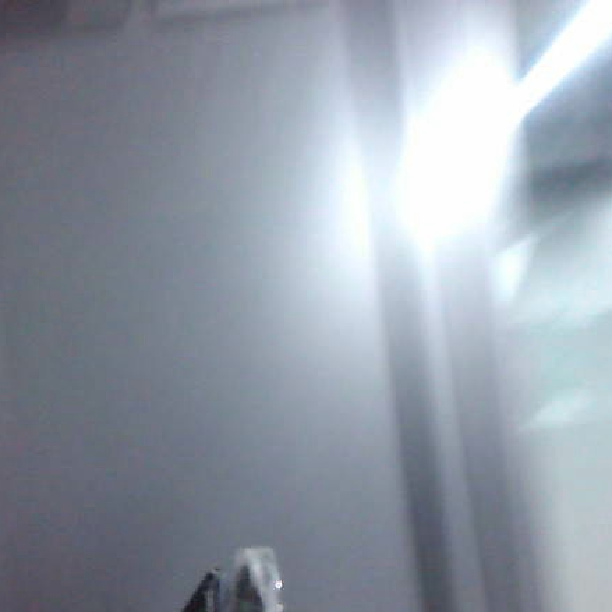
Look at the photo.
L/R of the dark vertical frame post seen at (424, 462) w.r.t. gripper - right
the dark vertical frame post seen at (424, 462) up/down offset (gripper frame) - down 0.141 m
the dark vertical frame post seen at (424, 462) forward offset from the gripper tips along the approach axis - 0.178 m
